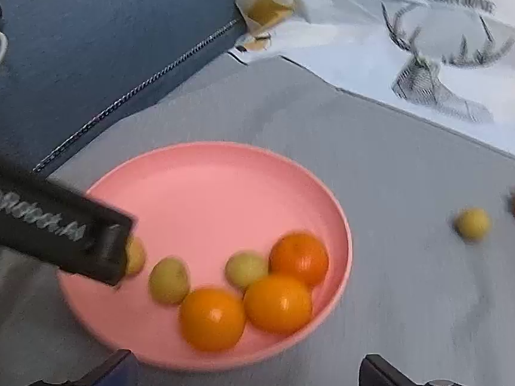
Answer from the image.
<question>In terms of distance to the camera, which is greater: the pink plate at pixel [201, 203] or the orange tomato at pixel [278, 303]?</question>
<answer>The pink plate.</answer>
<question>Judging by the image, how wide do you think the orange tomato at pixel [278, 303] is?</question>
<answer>1.5in.</answer>
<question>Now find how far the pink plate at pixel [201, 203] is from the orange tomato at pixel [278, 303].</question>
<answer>4.7in.</answer>
